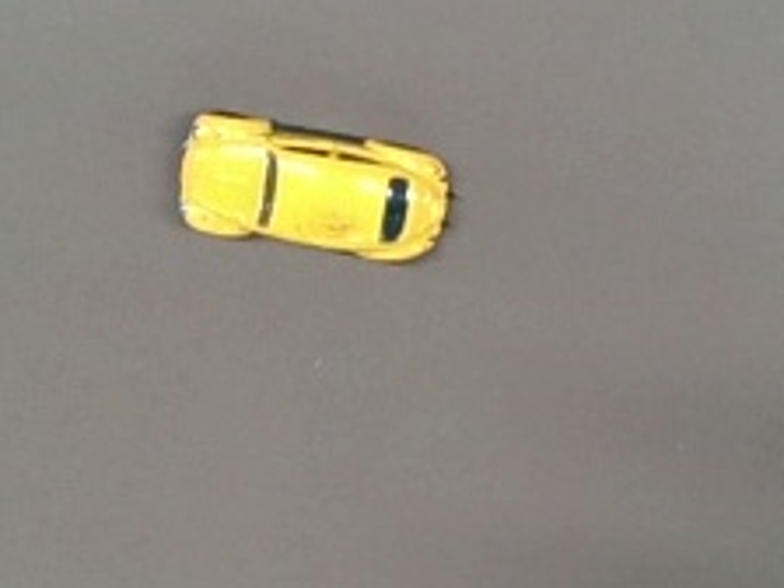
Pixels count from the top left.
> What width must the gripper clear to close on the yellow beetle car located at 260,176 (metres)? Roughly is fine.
0.04 m
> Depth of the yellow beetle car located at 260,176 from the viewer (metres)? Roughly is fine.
0.53 m
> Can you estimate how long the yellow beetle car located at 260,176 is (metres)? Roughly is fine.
0.11 m
